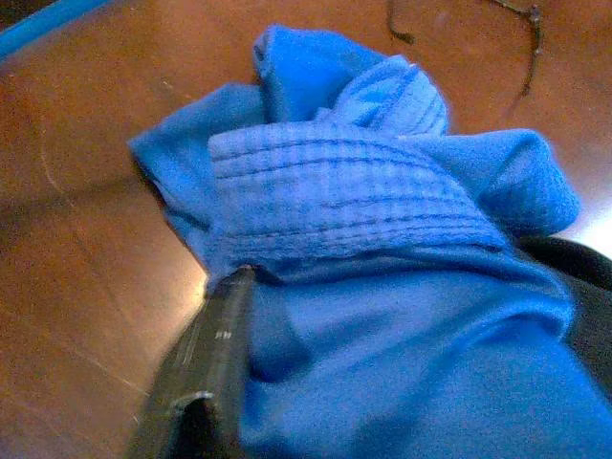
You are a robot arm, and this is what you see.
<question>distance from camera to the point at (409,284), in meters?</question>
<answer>Roughly 0.100 meters from the viewpoint.</answer>
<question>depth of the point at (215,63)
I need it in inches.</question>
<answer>That's 11.4 inches.</answer>
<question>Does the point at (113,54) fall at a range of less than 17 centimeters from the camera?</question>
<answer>Nope.</answer>
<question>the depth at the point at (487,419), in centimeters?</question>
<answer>It's about 8.5 centimeters away.</answer>
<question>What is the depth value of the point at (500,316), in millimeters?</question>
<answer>It's about 98 millimeters away.</answer>
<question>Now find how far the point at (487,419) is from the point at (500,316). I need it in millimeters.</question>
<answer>Just about 25 millimeters.</answer>
